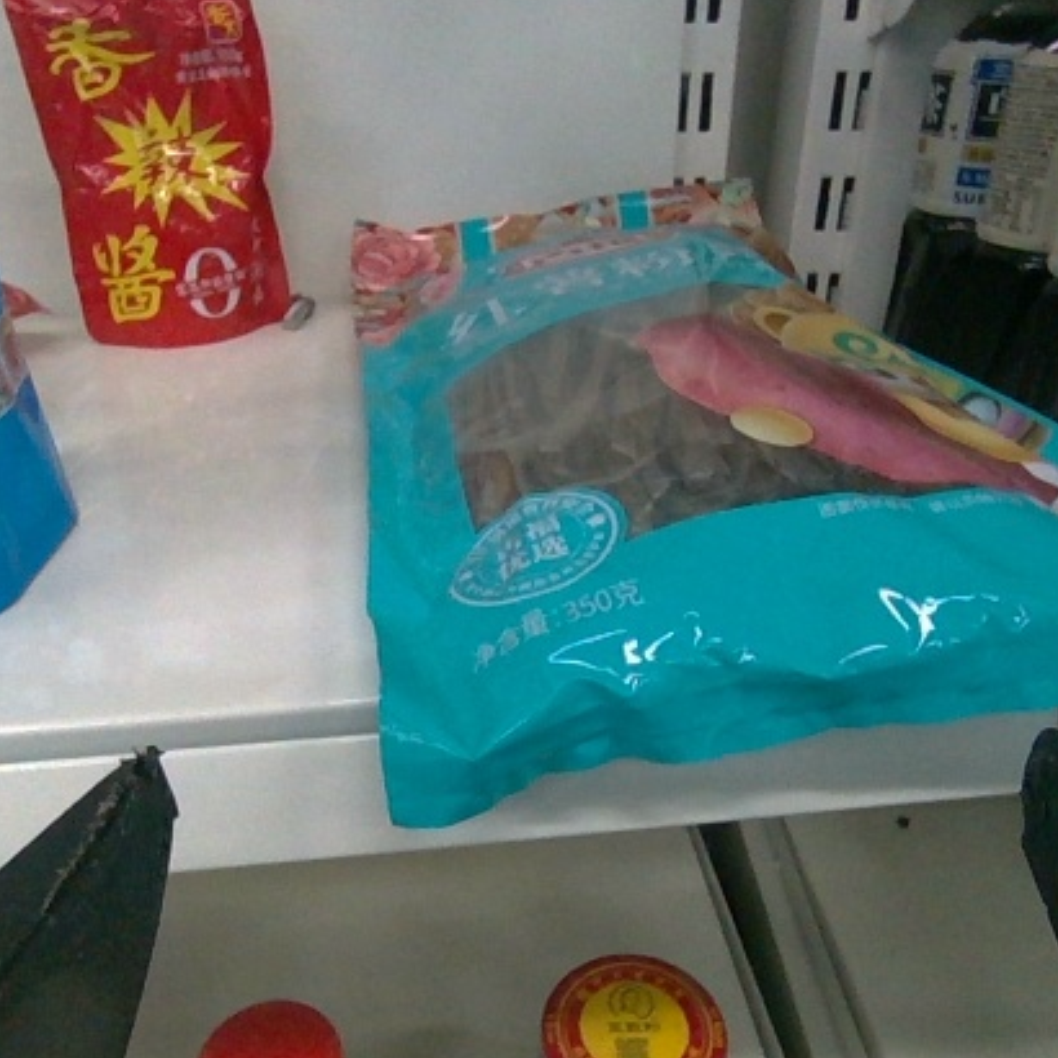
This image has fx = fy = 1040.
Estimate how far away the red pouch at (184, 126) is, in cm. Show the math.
Physical span: about 9.4 cm
Opposite edges: (51, 161), (268, 105)
Span in pixels = sqrt((268 - 51)^2 + (161 - 105)^2) = 224 px
Depth = focal length * physical span / span in pixels = 1040 * 9.4 / 224 = 43.6 cm
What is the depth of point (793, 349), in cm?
32.1
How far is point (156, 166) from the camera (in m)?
0.439
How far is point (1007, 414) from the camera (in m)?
0.304
